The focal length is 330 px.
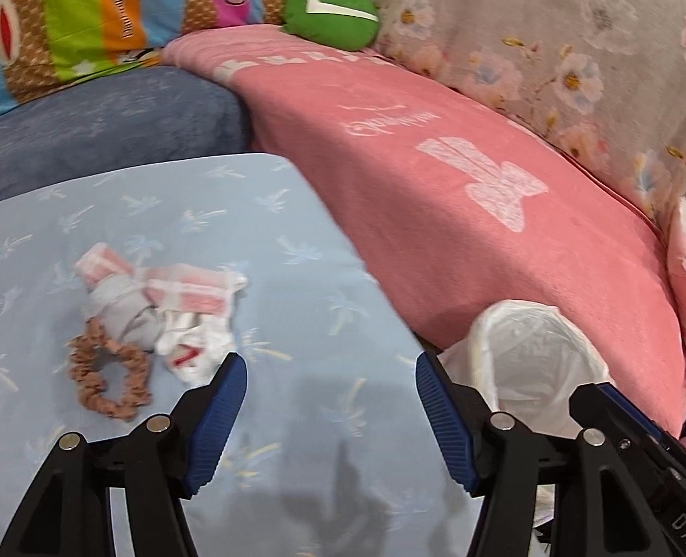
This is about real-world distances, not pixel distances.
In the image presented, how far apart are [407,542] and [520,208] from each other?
47.3 centimetres

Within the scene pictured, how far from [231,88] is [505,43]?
2.517 feet

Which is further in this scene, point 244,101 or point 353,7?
point 353,7

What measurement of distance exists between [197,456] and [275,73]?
70.9 cm

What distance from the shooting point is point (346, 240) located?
37.8 centimetres

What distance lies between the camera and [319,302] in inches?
12.10

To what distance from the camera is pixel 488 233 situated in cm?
40.5

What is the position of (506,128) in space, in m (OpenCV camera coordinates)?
(0.447, -0.403, 0.757)

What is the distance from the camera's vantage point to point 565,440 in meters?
0.070

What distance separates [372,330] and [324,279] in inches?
2.75

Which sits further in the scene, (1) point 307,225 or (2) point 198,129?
(2) point 198,129

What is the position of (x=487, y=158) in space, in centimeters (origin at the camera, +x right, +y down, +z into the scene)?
(27.5, -22.4, 55.8)

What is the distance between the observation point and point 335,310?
0.307 m

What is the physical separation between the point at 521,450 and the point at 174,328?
0.240 m

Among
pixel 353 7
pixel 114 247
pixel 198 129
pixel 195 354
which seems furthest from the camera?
pixel 353 7

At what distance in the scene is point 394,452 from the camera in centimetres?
23.0

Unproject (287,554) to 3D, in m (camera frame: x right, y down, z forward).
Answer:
(-0.035, 0.184, 0.163)

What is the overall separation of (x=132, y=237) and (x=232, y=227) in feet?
0.365

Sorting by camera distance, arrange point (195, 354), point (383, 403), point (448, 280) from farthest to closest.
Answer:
point (448, 280) → point (383, 403) → point (195, 354)

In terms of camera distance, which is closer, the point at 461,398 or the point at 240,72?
the point at 461,398

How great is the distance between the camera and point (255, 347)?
0.261 metres

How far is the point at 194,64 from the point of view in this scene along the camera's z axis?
2.120 feet

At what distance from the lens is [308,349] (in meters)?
0.274
